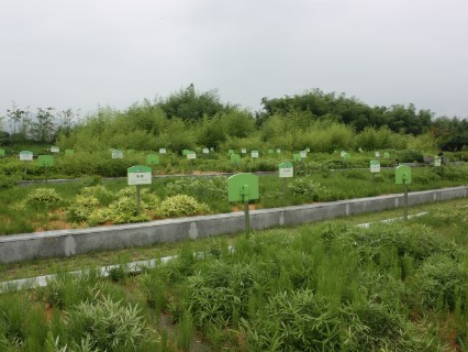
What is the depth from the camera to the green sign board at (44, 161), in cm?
885.9
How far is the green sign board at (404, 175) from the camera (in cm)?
634.0
